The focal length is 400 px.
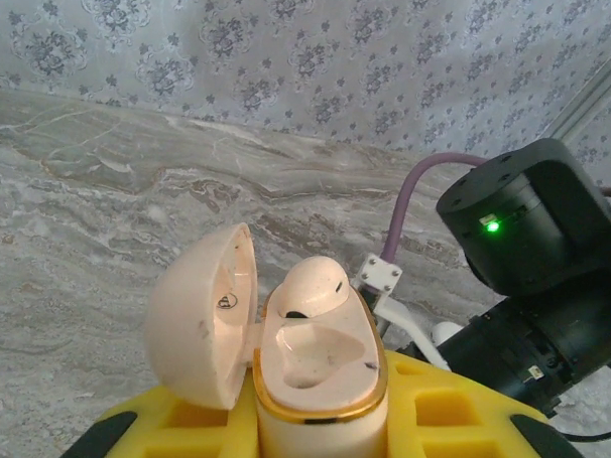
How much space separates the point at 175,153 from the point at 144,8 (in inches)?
6.08

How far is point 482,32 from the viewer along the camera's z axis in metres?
0.58

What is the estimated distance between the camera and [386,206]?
533mm

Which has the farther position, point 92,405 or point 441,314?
point 441,314

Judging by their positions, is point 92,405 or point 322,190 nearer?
point 92,405

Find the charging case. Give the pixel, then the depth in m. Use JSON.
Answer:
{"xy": [322, 401], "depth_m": 0.056}

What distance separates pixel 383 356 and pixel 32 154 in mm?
400

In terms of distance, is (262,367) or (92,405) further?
(92,405)

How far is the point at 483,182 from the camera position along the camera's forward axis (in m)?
0.21

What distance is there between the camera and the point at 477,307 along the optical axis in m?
0.46

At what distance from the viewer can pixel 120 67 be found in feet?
1.48

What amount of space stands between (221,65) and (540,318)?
17.40 inches

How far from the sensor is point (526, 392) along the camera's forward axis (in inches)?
8.00

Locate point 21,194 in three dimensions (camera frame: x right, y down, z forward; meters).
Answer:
(-0.231, -0.028, 0.324)

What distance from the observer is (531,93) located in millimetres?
724

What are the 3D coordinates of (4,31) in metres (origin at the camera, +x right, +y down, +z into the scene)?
(-0.297, -0.195, 0.393)

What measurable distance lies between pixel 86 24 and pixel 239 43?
16.2 cm

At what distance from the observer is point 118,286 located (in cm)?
30.2
